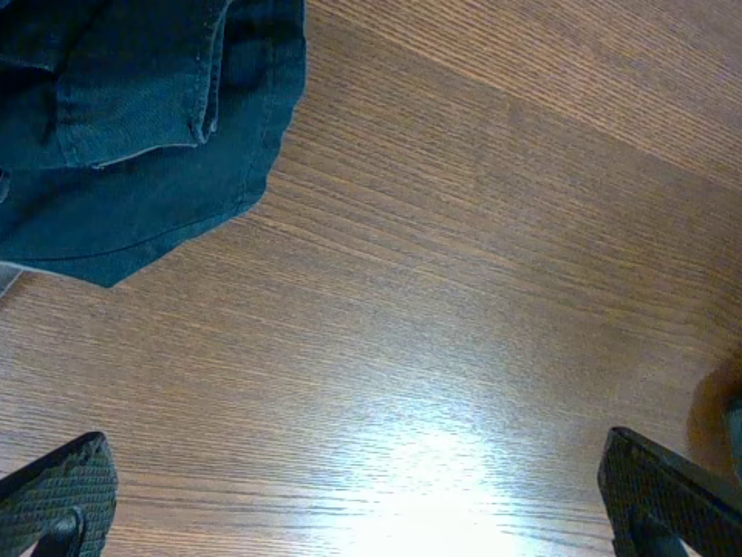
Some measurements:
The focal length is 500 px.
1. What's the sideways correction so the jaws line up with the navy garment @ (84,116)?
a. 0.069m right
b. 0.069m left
b.
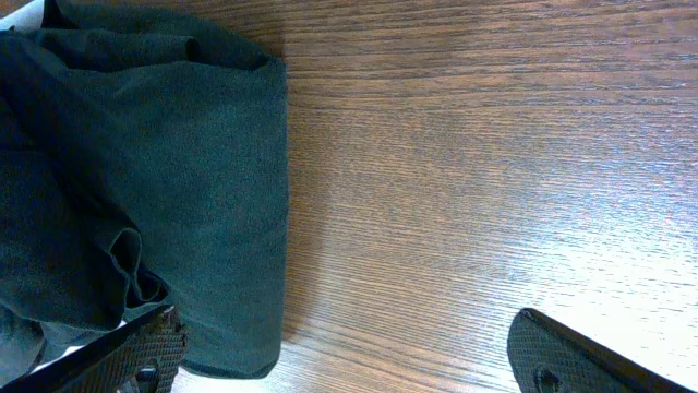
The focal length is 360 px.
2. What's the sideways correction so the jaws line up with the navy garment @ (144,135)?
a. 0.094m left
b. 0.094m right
a.
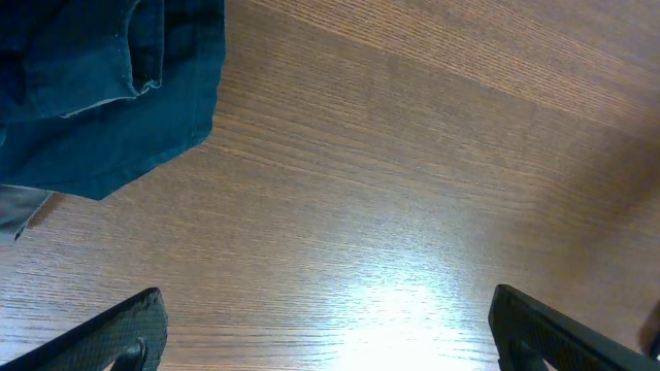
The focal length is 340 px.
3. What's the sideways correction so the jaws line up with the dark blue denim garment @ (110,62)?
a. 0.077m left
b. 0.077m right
a.
